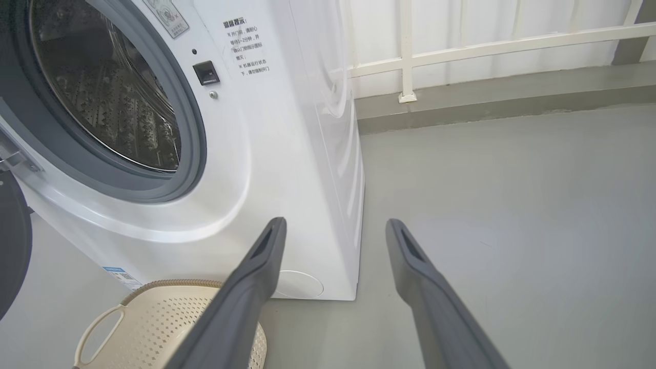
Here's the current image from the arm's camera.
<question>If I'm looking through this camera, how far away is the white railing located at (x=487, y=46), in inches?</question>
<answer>The white railing located at (x=487, y=46) sits about 33.9 inches away.</answer>
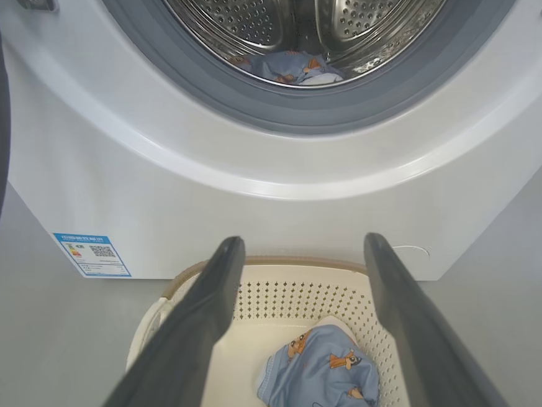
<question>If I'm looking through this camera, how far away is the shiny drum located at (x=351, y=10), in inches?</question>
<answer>The shiny drum located at (x=351, y=10) sits about 20.0 inches away.</answer>
